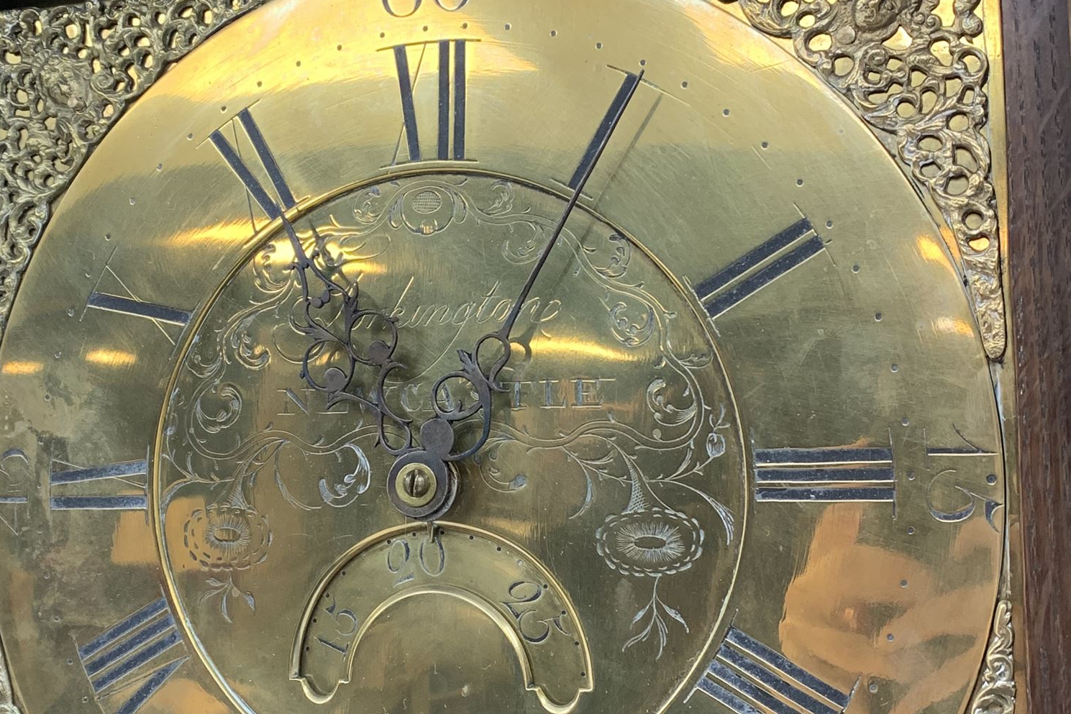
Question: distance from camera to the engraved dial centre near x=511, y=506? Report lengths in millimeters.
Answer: 575

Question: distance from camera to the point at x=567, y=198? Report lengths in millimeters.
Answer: 571

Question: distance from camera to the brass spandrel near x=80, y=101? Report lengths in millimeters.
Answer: 626

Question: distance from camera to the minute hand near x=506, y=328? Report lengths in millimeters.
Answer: 573

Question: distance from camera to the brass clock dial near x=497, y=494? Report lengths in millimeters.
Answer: 576

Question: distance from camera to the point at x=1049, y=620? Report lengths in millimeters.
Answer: 519

